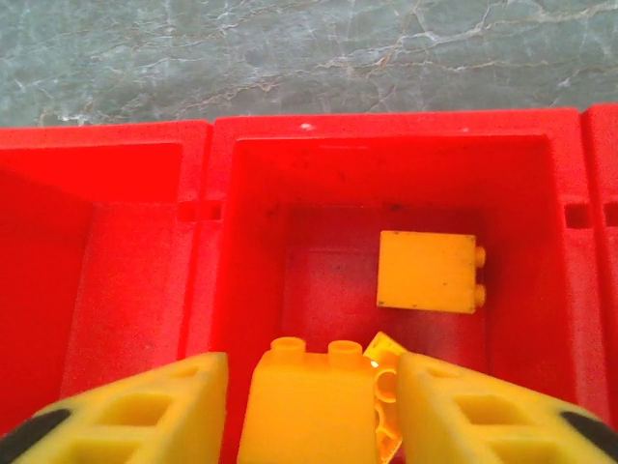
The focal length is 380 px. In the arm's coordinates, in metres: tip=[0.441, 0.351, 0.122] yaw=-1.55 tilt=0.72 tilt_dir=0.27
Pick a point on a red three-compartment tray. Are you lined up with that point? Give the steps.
Red three-compartment tray: pixel (386, 130)
Where the gripper would land if it went straight down: (314, 370)
Offset right in the picture ≈ 0.020 m
Offset up in the picture ≈ 0.072 m
Picture right, in the arm's axes = (cos(yaw), sin(yaw)) = (cos(-1.55), sin(-1.55)) = (0.021, -1.000)
Picture up, in the arm's axes = (-sin(yaw), cos(yaw)) = (1.000, 0.021)
Move = offset right × picture right + offset up × picture up = 0.020 × (0.021, -1.000) + 0.072 × (1.000, 0.021) = (0.072, -0.018) m
New position = tip + move = (0.441, 0.351) + (0.072, -0.018) = (0.513, 0.333) m
Distance to move = √(0.072² + (-0.018)²) = 0.074 m
Lined up (within 0.02 m)? 0.074 ≥ 0.02, so no
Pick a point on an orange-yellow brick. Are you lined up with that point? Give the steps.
Orange-yellow brick: pixel (312, 410)
Where the gripper would land if it went straight down: (314, 370)
Offset right in the picture ≈ 0.000 m
Offset up in the picture ≈ -0.009 m
Picture right, in the arm's axes = (cos(yaw), sin(yaw)) = (cos(-1.55), sin(-1.55)) = (0.021, -1.000)
Picture up, in the arm's axes = (-sin(yaw), cos(yaw)) = (1.000, 0.021)
Move = offset right × picture right + offset up × picture up = 0.000 × (0.021, -1.000) + (-0.009) × (1.000, 0.021) = (-0.009, 0.000) m
New position = tip + move = (0.441, 0.351) + (-0.009, 0.000) = (0.432, 0.351) m
Distance to move = √((-0.009)² + 0.000²) = 0.009 m
Lined up (within 0.02 m)? 0.009 < 0.02, so yes
